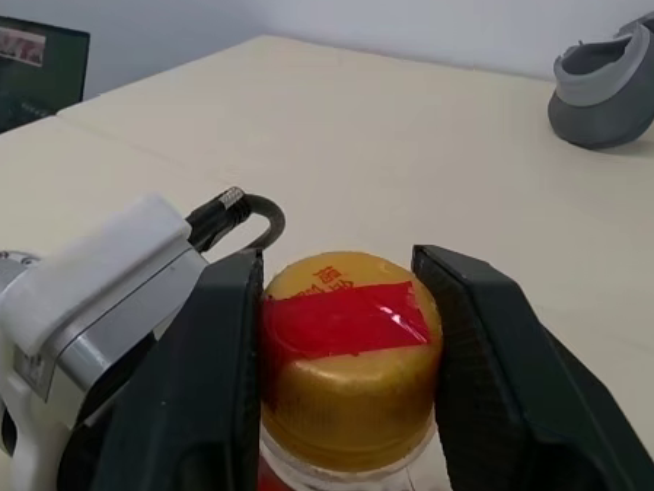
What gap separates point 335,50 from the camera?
75.3 centimetres

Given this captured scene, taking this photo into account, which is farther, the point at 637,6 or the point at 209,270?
the point at 637,6

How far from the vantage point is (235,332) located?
0.069 m

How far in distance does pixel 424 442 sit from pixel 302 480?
21mm

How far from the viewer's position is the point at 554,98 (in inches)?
19.79

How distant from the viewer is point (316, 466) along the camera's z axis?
0.279 feet

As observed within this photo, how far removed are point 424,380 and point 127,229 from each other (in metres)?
0.085

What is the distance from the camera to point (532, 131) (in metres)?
0.514

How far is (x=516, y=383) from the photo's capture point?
0.215 feet

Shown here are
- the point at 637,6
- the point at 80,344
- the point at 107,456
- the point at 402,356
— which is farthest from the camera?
the point at 637,6

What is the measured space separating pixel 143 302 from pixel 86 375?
0.020 metres

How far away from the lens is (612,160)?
465 mm

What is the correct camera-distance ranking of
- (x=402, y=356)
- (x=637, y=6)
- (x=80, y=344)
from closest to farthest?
1. (x=402, y=356)
2. (x=80, y=344)
3. (x=637, y=6)

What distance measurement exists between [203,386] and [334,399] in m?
0.020

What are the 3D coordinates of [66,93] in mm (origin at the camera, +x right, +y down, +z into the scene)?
(-377, -219, 791)

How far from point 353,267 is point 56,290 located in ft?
0.238

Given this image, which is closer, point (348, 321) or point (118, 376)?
point (348, 321)

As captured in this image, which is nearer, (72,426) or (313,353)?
(313,353)

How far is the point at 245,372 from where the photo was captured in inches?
2.56

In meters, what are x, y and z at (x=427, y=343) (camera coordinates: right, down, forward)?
(0.013, 0.013, 0.080)

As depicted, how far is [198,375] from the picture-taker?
63mm

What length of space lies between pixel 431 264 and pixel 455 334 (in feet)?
0.044

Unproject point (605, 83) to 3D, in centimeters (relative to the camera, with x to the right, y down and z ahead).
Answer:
(21.1, -12.3, 44.6)
